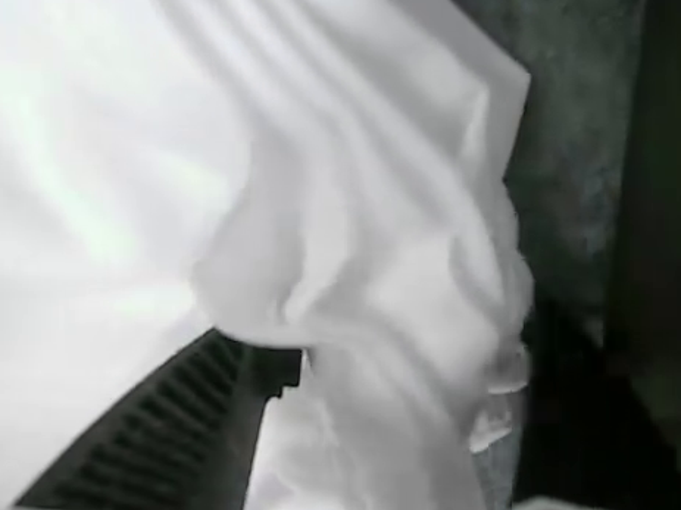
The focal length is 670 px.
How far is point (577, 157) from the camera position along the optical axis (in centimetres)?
9.4

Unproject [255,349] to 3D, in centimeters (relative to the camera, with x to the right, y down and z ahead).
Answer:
(-1.4, 1.5, 10.7)

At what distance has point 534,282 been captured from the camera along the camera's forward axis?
106 mm

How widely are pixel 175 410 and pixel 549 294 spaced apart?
0.196ft

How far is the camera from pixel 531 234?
0.333ft

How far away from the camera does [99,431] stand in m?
0.092

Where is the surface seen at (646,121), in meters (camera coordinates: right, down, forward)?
(0.040, -0.018, 0.088)

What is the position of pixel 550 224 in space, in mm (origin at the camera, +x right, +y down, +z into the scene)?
(32, -5, 100)

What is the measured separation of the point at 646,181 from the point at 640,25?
2.1 centimetres

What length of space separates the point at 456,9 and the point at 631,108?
0.028 m

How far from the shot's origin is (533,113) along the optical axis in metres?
0.091

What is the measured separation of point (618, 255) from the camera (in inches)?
3.98

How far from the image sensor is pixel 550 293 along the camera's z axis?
0.107 metres

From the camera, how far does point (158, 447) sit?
0.090 metres

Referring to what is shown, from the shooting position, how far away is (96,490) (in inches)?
3.24
